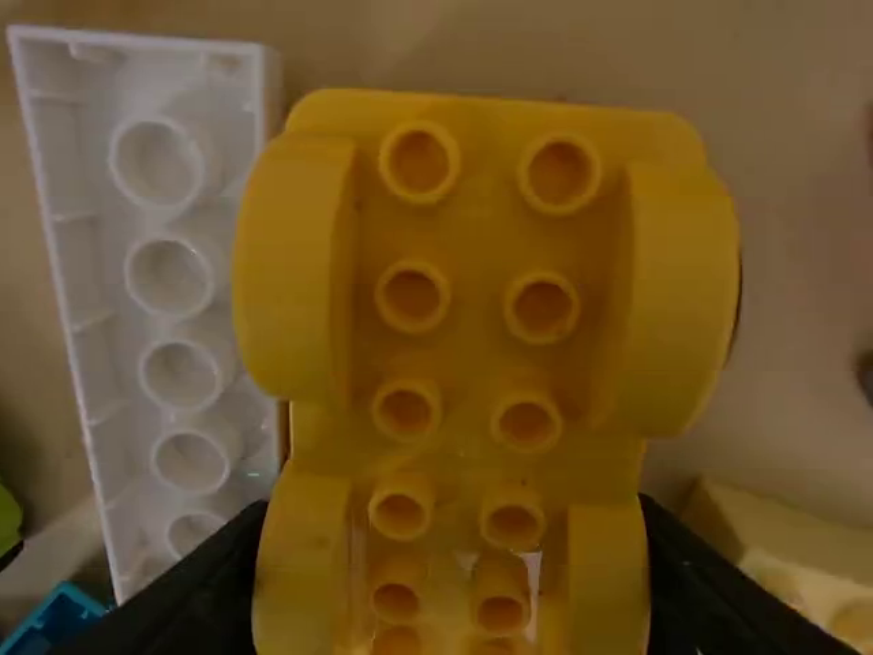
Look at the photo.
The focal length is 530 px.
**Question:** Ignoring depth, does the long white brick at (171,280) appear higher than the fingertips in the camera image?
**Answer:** Yes

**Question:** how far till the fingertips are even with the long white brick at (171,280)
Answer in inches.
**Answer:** Approx. 0.3 in

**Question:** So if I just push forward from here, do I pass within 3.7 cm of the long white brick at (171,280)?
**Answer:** No

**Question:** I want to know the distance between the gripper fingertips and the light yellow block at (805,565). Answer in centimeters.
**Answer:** Approx. 5.8 cm

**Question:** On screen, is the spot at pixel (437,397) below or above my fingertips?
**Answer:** Above

